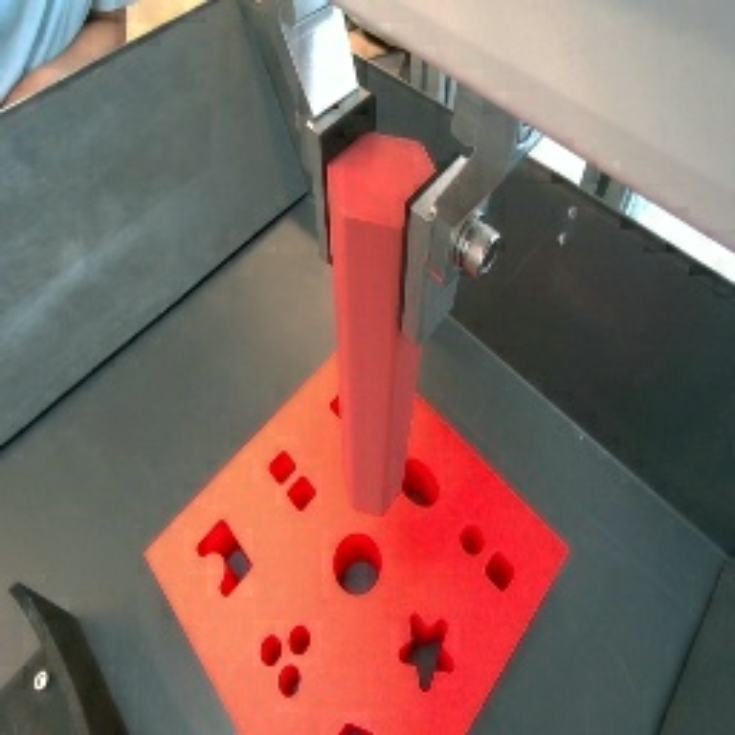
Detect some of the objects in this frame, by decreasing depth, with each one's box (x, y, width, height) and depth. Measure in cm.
- black plastic bracket: [0, 583, 126, 152]; 33.9 cm
- red board with holes: [146, 362, 420, 373]; 31.7 cm

